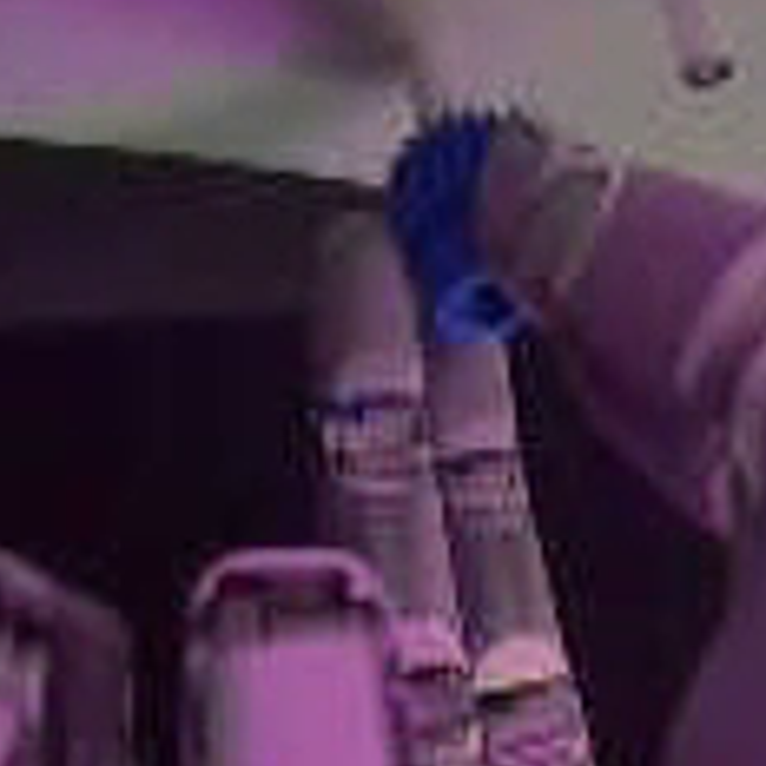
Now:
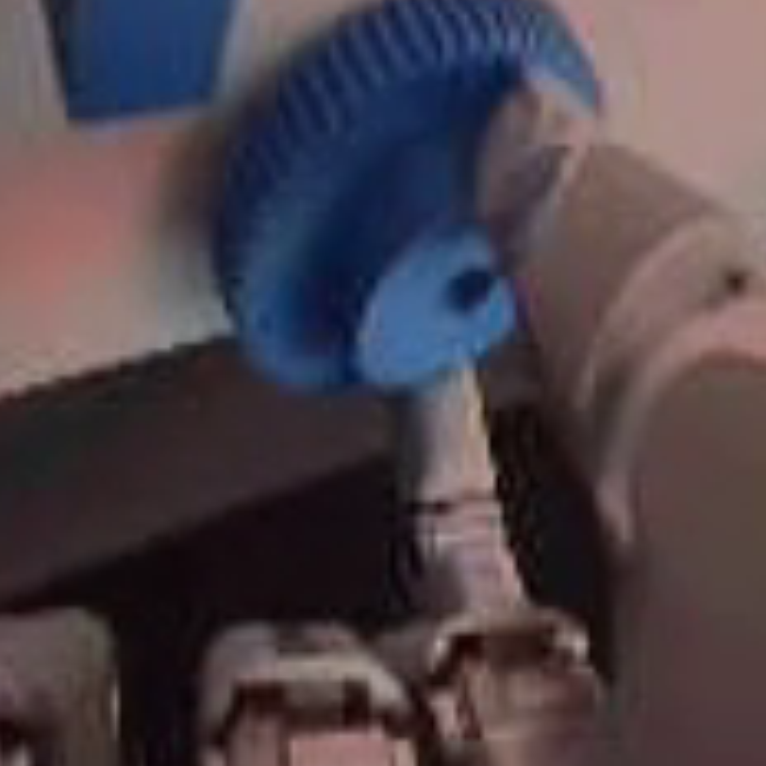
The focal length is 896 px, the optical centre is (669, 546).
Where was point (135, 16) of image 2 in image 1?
moved
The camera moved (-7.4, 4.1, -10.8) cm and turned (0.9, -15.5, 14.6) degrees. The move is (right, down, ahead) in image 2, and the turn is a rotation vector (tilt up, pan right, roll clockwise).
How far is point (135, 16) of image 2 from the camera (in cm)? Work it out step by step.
Same point in image 1: it moved, so can't triangulate
Estimated depth ≈ 5.3 cm
